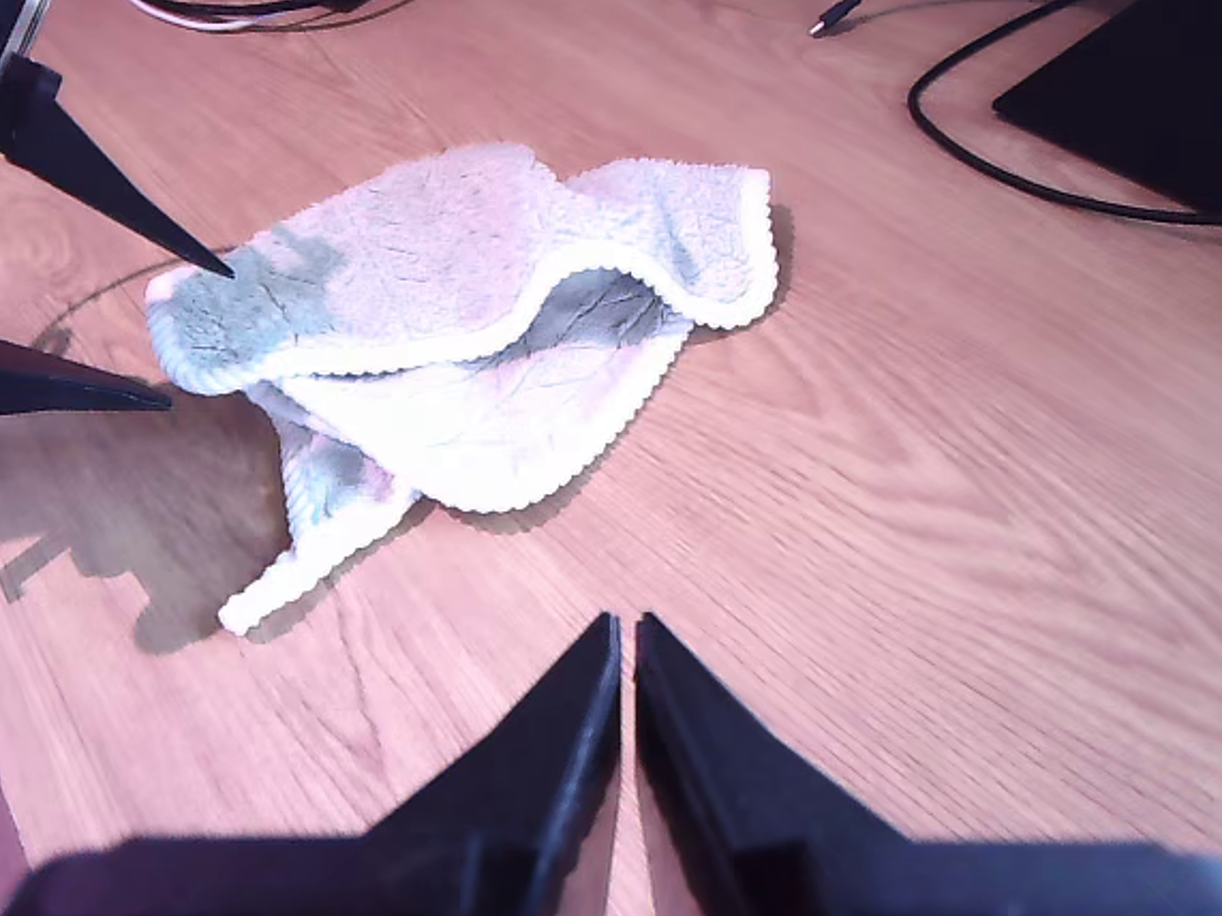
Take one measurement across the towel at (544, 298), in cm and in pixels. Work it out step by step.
Physical size ≈ 20.8 cm
Edges: (272, 421), (767, 198)
Size in pixels = √((767 - 272)² + (421 - 198)²) = 543 px
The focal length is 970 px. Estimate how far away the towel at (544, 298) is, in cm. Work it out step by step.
Depth = focal length × physical size / size in pixels = 970 × 20.8 / 543 = 37.2 cm
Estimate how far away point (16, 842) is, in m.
0.294
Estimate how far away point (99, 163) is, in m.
0.300
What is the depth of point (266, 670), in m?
0.310
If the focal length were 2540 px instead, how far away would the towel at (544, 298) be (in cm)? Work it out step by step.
Depth = focal length × physical size / size in pixels = 2540 × 20.8 / 543 = 97.3 cm
